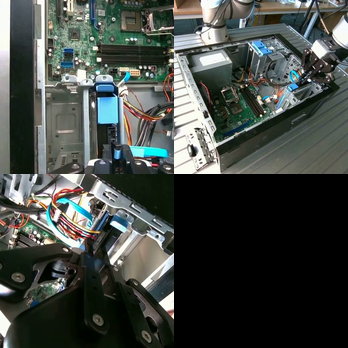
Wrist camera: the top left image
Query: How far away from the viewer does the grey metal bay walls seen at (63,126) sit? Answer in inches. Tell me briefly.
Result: The camera is 12.5 in from the grey metal bay walls seen at (63,126).
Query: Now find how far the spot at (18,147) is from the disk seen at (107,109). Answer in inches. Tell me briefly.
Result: Best guess: 3.4 in.
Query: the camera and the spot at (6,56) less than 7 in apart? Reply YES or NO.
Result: NO
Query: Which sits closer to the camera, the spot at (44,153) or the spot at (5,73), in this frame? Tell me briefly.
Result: The spot at (44,153) is closer.
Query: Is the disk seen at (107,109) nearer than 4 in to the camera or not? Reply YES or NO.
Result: NO
